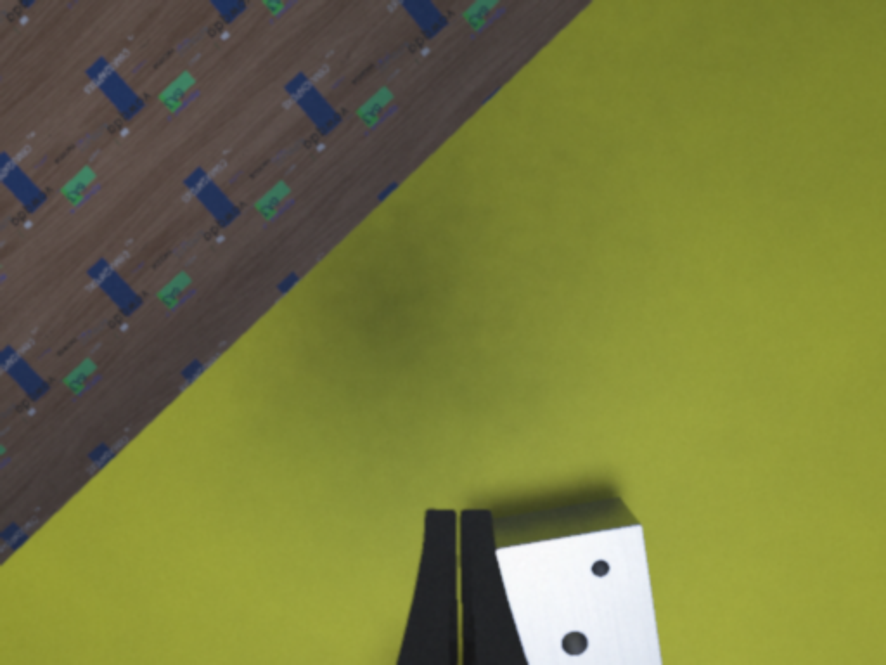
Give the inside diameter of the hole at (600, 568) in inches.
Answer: 0.3 in
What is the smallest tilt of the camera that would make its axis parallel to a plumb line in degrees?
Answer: 7°
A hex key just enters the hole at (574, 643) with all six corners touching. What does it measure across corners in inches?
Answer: 0.4 in
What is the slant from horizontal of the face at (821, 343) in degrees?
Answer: 0°
